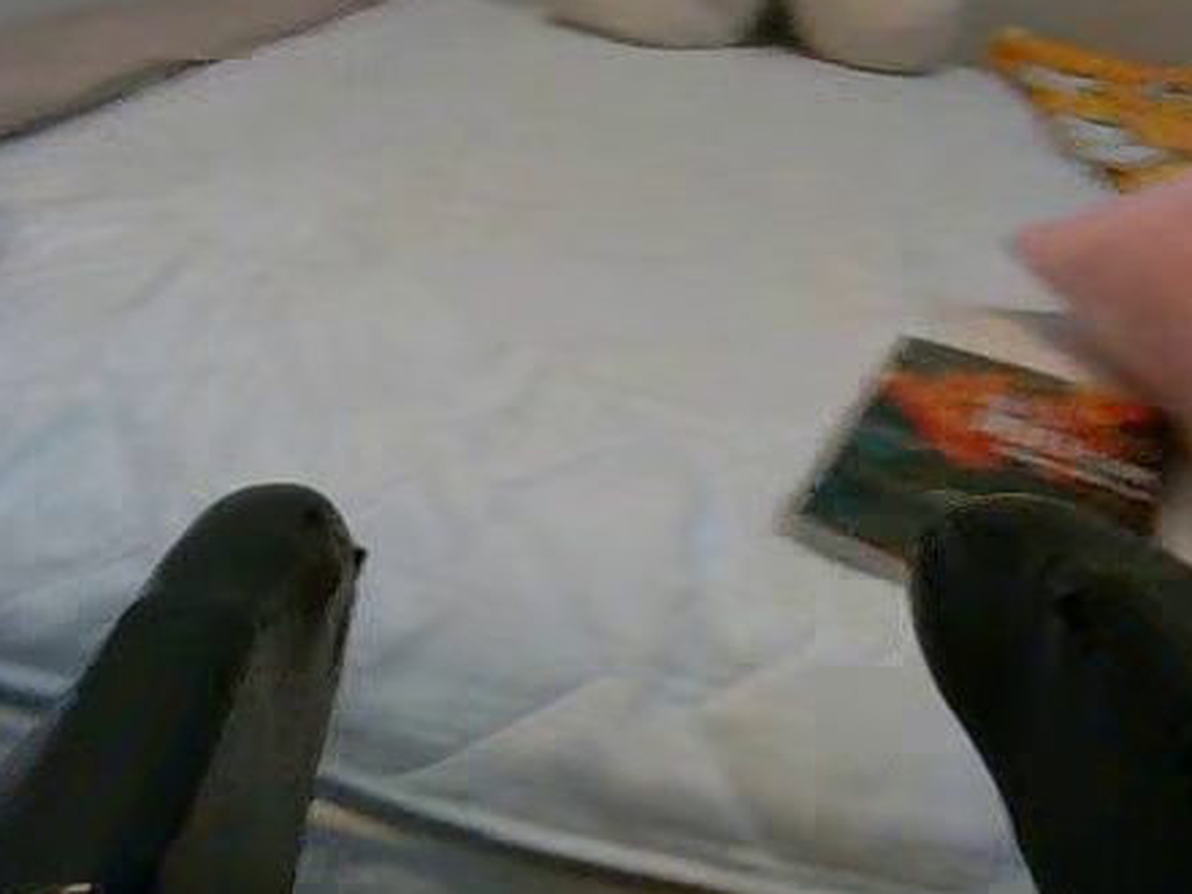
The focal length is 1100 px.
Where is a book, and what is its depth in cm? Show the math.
Position in the image: (954, 423)
Edges: (831, 444), (1160, 497)
Size in the image = sqrt((1160 - 831)^2 + (497 - 444)^2) = 333 px
Real size: about 14.6 cm
Depth = focal length * real size / size in the image = 1100 * 14.6 / 333 = 48.2 cm
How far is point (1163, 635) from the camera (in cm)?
7.0
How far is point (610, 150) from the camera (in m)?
0.878
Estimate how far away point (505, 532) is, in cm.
44.2
